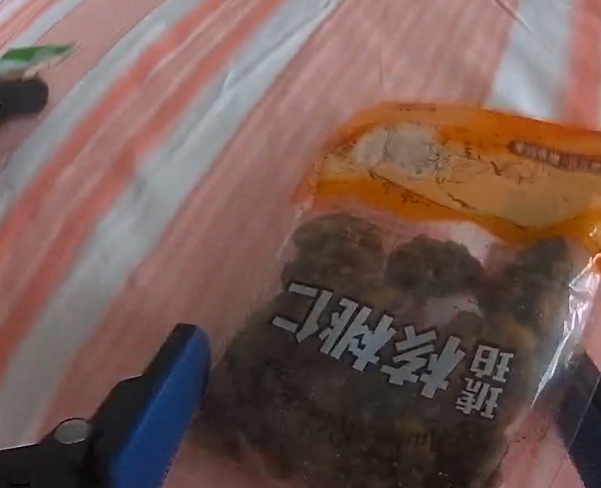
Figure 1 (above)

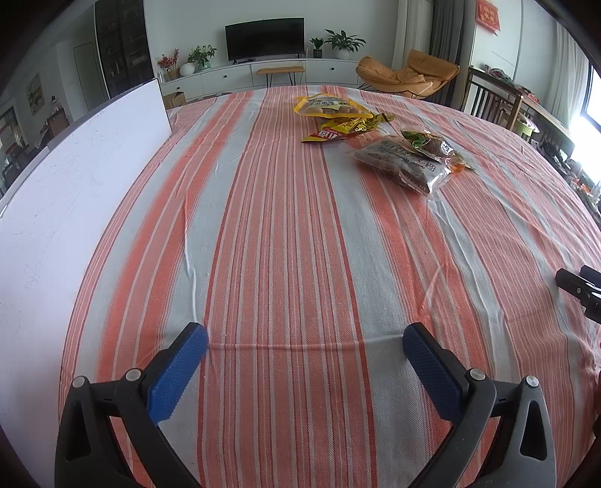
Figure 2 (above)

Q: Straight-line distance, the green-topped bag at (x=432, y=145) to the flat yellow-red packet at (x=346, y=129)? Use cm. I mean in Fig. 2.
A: 9.3 cm
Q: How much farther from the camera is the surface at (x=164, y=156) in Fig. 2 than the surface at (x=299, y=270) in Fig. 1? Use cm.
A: 13.3 cm
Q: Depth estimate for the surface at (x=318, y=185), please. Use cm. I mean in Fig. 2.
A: 18.2 cm
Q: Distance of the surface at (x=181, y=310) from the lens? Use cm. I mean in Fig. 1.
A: 13.3 cm
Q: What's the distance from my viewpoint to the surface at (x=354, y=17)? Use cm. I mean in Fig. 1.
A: 19.8 cm
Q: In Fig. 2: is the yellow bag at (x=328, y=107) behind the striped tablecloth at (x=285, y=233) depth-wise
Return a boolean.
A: true
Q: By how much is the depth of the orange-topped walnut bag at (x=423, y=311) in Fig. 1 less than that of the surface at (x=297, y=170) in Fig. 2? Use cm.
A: 11.0 cm
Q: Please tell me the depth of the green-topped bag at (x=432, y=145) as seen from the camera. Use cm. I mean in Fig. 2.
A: 18.3 cm
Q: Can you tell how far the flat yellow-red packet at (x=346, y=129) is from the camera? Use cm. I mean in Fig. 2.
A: 22.1 cm
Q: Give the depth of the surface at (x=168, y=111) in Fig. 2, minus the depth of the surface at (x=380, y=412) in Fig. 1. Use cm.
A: 30.7 cm
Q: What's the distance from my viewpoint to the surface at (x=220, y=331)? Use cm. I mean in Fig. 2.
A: 11.1 cm
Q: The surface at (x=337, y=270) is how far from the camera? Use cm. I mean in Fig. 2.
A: 13.4 cm
